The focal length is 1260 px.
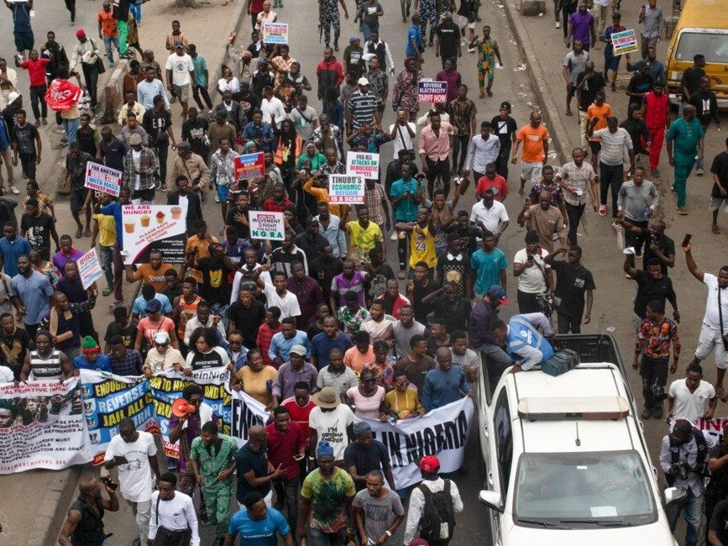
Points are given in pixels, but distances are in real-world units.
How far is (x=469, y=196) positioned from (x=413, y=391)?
781 centimetres

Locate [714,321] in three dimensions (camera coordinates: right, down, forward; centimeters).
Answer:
(406, 56, 1462)

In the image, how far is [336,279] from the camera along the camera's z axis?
1576cm

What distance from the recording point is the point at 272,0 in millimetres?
30520

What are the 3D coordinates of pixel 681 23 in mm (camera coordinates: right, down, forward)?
(5901, -4629, 23438)

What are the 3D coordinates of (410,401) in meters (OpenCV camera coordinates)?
(0.49, 1.38, 13.46)

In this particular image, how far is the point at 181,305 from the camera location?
50.6 ft

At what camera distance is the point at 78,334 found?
15674 mm

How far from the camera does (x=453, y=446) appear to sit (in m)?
13.6

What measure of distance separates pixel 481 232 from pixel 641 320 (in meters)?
2.53

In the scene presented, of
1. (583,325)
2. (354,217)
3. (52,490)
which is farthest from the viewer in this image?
(354,217)

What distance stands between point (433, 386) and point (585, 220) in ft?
24.5

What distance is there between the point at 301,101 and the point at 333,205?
3136mm

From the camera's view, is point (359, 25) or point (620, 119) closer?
point (620, 119)

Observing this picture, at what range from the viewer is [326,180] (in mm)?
18369

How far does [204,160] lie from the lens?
67.6 feet

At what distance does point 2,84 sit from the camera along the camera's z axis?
21.9 m

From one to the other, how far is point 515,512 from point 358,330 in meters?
4.54

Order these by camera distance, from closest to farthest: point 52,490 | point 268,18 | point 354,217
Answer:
1. point 52,490
2. point 354,217
3. point 268,18

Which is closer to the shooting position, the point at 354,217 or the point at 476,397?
the point at 476,397

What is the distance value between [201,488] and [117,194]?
20.7ft

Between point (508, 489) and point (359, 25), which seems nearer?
point (508, 489)

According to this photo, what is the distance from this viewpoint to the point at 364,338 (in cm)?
1405
